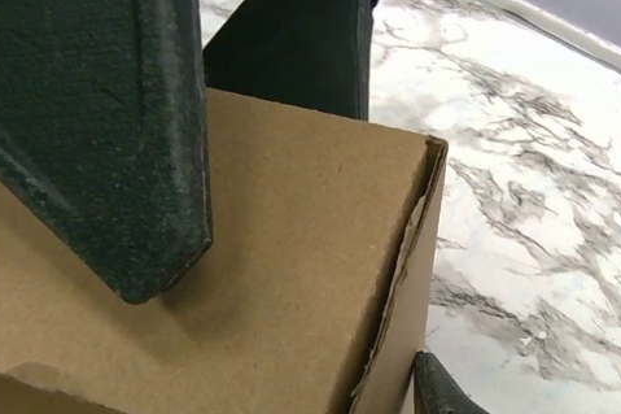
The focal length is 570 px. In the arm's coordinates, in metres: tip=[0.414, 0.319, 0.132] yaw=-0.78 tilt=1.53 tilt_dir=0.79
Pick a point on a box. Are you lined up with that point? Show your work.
Box: pixel (0, 360)
Going straight down, the gripper lands at: (371, 364)
Offset right in the image ~ -0.049 m
Offset up in the image ~ -0.039 m
Image right, in the arm's axes = (cos(yaw), sin(yaw)) = (cos(-0.78), sin(-0.78)) = (0.711, -0.703)
Image up, in the arm's axes = (-sin(yaw), cos(yaw)) = (0.703, 0.711)
Move = offset right * image right + offset up * image up = -0.049 * (0.711, -0.703) + (-0.039) * (0.703, 0.711) = (-0.062, 0.007) m
Goal = tip + move = (0.414, 0.319) + (-0.062, 0.007) = (0.352, 0.326) m
Length of the move = sqrt((-0.062)**2 + 0.007**2) = 0.062 m
Lined up (within 0.02 m)? 0.062 >= 0.02, so no
